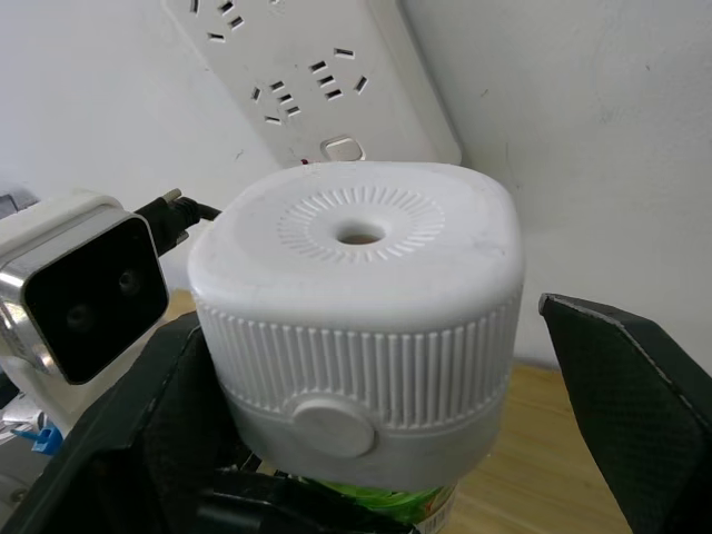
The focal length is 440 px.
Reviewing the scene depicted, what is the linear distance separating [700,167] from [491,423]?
158 mm

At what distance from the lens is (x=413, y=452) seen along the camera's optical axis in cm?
6.7

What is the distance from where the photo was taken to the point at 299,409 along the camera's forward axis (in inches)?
2.61

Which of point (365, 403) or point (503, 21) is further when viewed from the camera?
point (503, 21)

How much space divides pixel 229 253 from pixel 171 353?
0.75 inches

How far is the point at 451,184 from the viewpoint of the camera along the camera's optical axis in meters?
0.087

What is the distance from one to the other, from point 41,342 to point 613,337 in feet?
0.408

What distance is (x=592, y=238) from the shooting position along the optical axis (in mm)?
205

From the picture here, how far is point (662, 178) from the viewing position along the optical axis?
0.568ft

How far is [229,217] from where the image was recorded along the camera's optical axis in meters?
0.082

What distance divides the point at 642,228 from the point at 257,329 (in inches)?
7.65

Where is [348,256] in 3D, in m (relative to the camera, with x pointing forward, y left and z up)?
(0.068, 0.001, 0.002)

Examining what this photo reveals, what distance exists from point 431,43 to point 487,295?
147mm

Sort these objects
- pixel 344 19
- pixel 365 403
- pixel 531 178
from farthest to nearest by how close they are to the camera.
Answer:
pixel 531 178 → pixel 344 19 → pixel 365 403

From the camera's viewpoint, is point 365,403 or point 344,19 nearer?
point 365,403

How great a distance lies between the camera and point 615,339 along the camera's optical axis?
0.074m

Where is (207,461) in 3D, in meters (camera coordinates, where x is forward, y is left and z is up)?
(0.074, 0.025, -0.033)

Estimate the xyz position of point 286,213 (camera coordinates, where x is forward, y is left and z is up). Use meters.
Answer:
(0.083, 0.013, 0.010)

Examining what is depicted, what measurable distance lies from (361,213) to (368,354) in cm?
3.2

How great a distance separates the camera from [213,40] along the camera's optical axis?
164mm

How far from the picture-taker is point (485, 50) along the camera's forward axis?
168mm

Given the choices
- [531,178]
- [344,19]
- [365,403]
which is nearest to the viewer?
[365,403]

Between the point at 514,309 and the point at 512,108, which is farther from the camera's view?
the point at 512,108
